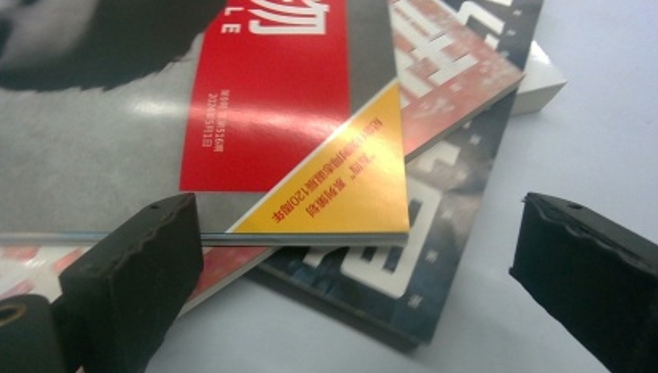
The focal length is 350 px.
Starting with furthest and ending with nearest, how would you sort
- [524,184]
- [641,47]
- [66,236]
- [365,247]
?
[641,47]
[524,184]
[365,247]
[66,236]

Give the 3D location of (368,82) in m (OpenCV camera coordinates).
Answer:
(0.013, -0.035, 0.115)

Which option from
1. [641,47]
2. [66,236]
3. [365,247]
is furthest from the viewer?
[641,47]

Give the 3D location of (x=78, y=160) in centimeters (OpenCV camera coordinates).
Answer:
(-6.6, -0.7, 9.1)

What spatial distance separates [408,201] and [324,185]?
28 millimetres

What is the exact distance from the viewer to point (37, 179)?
0.089 meters

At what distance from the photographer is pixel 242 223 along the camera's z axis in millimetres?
97

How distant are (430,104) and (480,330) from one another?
0.075 metres

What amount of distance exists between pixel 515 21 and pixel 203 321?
0.163 metres

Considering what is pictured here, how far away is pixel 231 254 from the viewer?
0.095 m

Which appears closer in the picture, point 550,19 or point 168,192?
point 168,192

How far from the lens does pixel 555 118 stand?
0.150 metres

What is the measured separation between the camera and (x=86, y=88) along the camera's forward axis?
0.326ft

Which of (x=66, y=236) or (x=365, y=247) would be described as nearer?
(x=66, y=236)

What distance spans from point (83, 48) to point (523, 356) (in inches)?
6.62

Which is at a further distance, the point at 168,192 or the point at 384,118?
the point at 384,118

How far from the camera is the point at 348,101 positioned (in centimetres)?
11.2

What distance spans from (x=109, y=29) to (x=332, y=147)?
8.2cm

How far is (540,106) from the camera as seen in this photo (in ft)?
0.484

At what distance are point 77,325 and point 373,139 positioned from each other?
0.084m

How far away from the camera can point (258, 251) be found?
98mm

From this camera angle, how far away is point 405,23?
12.8 centimetres

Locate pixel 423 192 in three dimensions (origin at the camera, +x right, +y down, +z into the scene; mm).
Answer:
(30, 2, 111)
